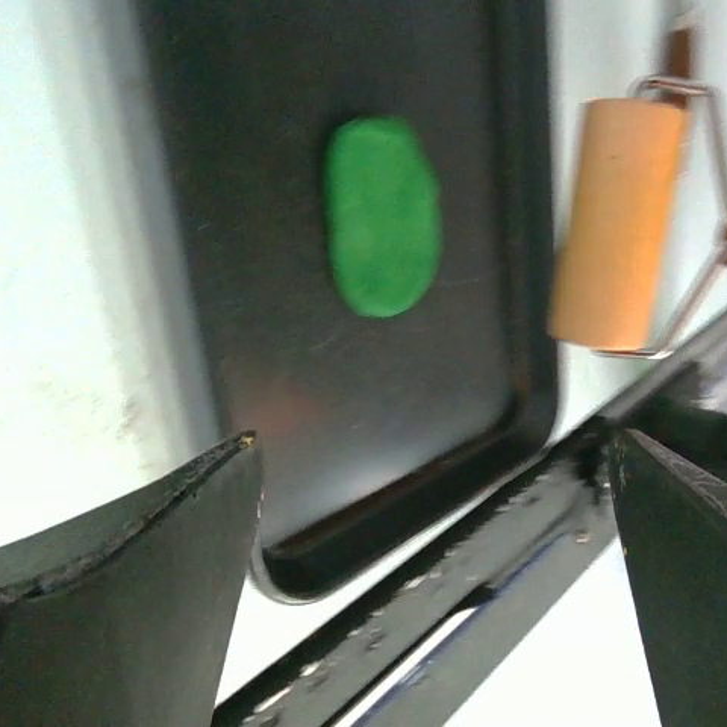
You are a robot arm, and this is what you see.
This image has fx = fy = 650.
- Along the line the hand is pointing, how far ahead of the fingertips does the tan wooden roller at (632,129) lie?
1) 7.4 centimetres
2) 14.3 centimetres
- 2
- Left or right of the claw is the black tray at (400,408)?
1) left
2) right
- 1
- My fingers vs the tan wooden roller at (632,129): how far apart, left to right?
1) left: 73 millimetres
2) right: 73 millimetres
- 2
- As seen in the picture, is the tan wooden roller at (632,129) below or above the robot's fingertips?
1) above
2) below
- 1
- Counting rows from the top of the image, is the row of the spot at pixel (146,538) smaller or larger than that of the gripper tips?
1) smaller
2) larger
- 2
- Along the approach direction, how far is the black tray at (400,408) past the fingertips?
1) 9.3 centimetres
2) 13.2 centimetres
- 2
